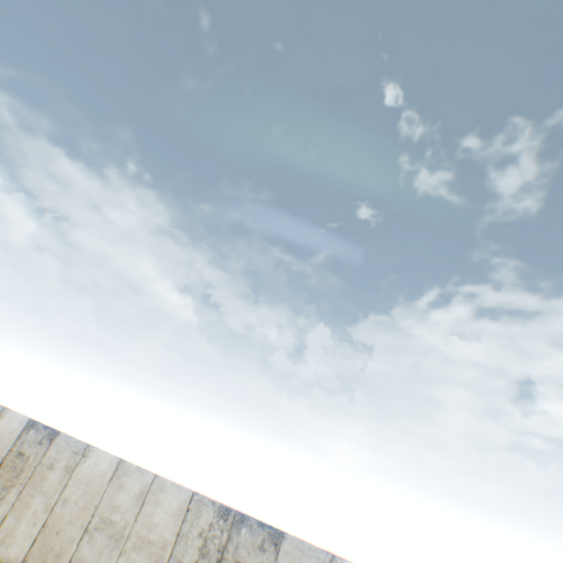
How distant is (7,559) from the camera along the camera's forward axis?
7180 mm

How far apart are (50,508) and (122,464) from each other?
2.05 meters

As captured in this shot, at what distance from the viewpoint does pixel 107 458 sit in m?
8.12

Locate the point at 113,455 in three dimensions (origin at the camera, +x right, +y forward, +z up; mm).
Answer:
(-4881, 8156, -5034)

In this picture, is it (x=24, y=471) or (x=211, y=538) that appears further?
(x=24, y=471)

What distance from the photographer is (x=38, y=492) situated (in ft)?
25.9

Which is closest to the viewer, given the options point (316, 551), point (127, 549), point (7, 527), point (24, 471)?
point (316, 551)

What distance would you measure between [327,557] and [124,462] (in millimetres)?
5853

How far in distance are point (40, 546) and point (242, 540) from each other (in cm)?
532

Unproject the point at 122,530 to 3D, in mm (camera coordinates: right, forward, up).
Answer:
(-4041, 7164, -6325)

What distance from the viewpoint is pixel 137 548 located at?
6.92m

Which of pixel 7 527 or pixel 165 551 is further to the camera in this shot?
pixel 7 527

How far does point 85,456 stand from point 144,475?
204cm

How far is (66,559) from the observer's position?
7008mm

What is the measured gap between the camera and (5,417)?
923 centimetres

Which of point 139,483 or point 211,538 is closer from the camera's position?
point 211,538

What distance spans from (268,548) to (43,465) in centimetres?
694

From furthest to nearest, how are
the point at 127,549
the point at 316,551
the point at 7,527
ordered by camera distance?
the point at 7,527
the point at 127,549
the point at 316,551

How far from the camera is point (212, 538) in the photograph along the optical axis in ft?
22.4

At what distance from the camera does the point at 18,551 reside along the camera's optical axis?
23.7 ft

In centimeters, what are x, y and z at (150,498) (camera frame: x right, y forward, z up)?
(-346, 745, -574)

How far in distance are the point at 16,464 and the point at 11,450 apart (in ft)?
1.60

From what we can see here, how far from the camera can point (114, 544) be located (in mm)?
7031
